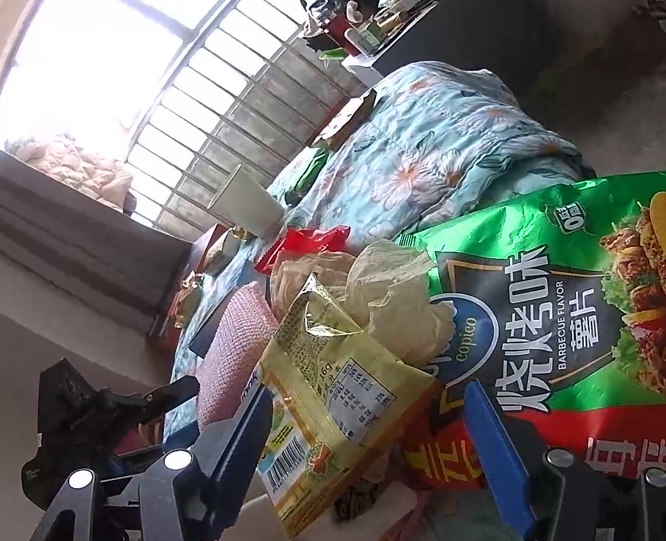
What's the camera's distance to the green chip bag at pixel [604, 323]?
Answer:
I'd estimate 10.5 centimeters.
How far away from the viewer does pixel [118, 149] sit?
Answer:
200.1 centimeters.
What distance is there between the green chip bag at pixel [604, 323] and the yellow wrapper at pixel [334, 405]?
Answer:
Roughly 10.9 centimeters.
Estimate the distance between the camera and pixel [551, 113].
Answer:
82.8 centimeters, roughly.
From pixel [261, 510], how far is pixel [602, 182]?
Answer:
About 24.5 centimeters.
Which of pixel [261, 510] and the yellow wrapper at pixel [334, 405] is at the front, depth-wise?
Answer:
Going with the yellow wrapper at pixel [334, 405].
distance camera pixel [236, 380]
Answer:
Its depth is about 20.8 centimeters.
Depth to pixel [199, 338], please.
Answer:
Somewhere near 29.5 centimeters.
